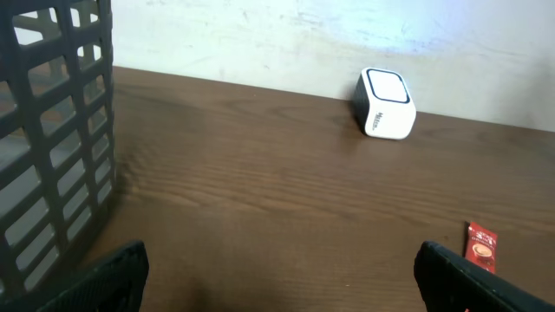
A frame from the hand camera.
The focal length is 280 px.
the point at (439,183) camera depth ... 424 millimeters
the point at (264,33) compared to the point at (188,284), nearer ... the point at (188,284)
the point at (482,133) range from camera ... 612 millimeters
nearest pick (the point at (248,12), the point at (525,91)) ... the point at (248,12)
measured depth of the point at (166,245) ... 261 millimeters
